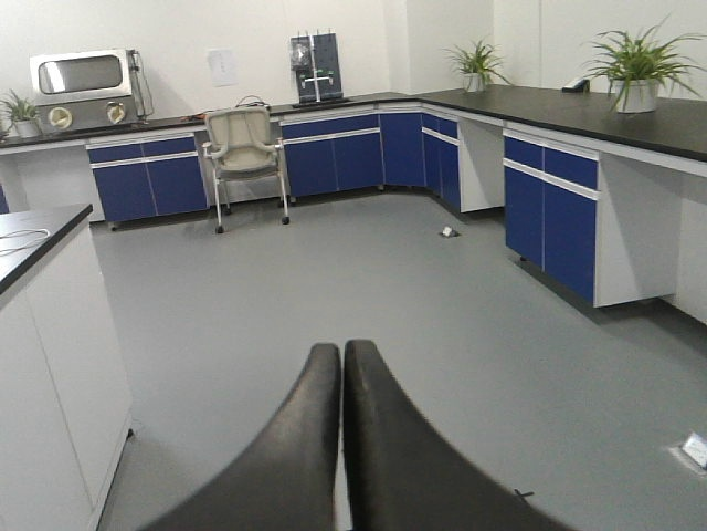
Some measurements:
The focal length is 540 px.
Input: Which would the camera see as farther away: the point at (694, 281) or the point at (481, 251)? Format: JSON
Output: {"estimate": "point at (481, 251)"}
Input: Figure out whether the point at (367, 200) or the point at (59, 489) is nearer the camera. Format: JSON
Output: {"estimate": "point at (59, 489)"}
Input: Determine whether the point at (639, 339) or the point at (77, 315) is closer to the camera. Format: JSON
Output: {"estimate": "point at (77, 315)"}
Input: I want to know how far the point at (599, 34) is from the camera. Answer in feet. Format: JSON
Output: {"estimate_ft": 10.2}
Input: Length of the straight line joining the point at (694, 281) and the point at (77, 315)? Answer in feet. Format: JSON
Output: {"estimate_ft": 7.0}
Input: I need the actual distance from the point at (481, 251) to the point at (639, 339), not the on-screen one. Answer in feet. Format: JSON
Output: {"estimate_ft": 3.6}
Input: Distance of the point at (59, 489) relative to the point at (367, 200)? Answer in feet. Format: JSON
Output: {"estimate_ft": 11.2}
